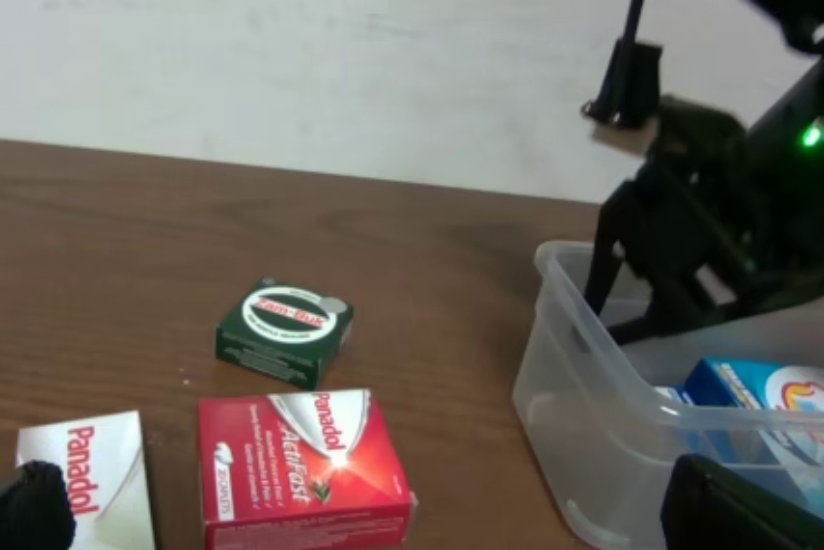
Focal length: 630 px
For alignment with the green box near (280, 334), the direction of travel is left.
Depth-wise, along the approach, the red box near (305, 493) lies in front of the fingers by 123 mm.
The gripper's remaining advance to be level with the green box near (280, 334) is 233 mm.
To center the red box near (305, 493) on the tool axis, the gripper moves 19 mm left and 126 mm down.
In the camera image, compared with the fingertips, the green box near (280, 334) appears higher.
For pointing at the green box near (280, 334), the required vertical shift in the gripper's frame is down.
